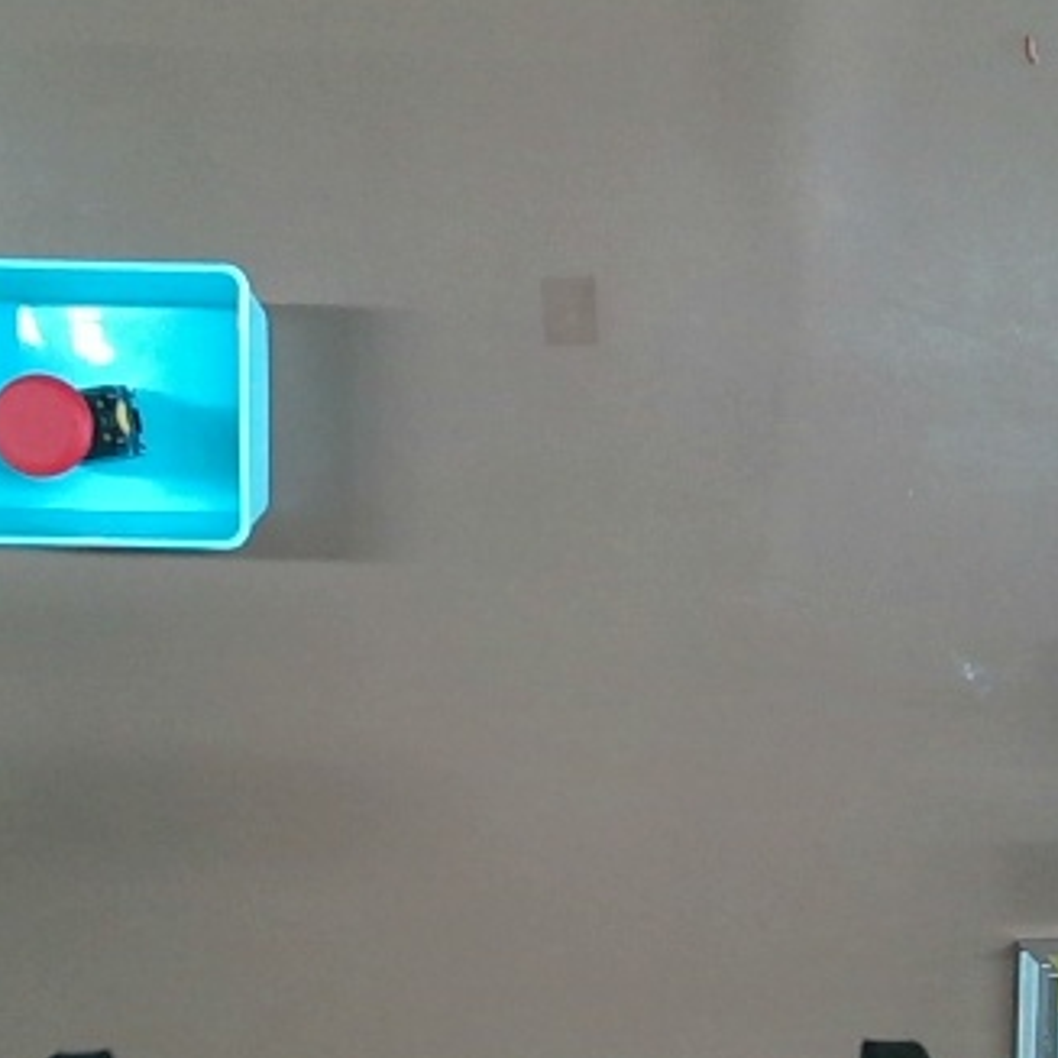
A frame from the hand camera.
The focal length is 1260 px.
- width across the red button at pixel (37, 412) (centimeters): 3.7
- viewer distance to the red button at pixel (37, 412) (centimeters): 47.3
